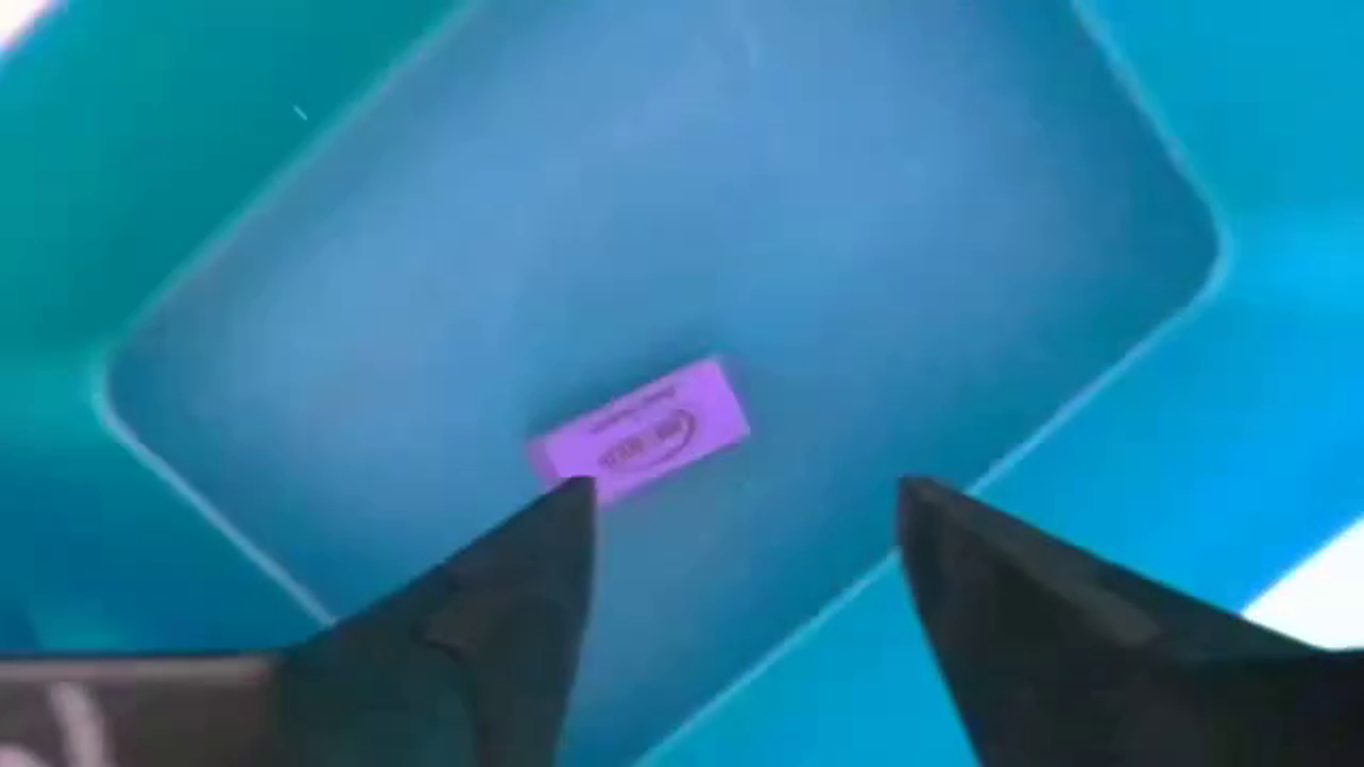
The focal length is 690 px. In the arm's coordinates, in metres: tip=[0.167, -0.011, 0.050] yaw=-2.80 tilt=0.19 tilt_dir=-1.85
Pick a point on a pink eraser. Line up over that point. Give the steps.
Pink eraser: at (627, 444)
Going straight down, the gripper lands at: (706, 430)
Offset right in the picture: about -0.018 m
Offset up in the picture: about -0.003 m
Picture right, in the arm's axes = (cos(yaw), sin(yaw)) = (cos(-2.80), sin(-2.80)) = (-0.942, -0.335)
Picture up, in the arm's axes = (-sin(yaw), cos(yaw)) = (0.335, -0.942)
Move = offset right * picture right + offset up * picture up = -0.018 * (-0.942, -0.335) + (-0.003) * (0.335, -0.942) = (0.016, 0.009) m
Goal = tip + move = (0.167, -0.011) + (0.016, 0.009) = (0.183, -0.002) m
Distance to move = sqrt(0.016^2 + 0.009^2) = 0.018 m
Lined up before moving (within 0.02 m)? 0.018 < 0.02, so yes
